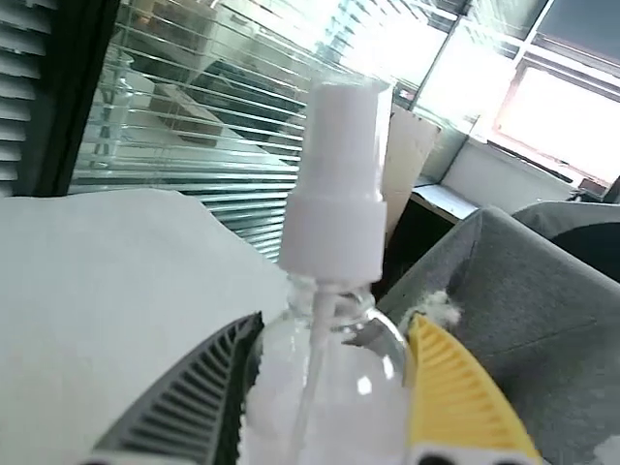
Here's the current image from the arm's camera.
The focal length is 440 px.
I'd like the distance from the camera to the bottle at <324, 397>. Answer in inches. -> approximately 3.7in
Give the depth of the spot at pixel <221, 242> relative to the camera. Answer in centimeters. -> approximately 56.9cm
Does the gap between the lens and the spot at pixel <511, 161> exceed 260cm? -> no
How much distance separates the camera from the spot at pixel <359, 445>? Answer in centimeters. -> approximately 9.3cm
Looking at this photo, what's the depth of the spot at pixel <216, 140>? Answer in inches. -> approximately 28.7in
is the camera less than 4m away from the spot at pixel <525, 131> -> yes
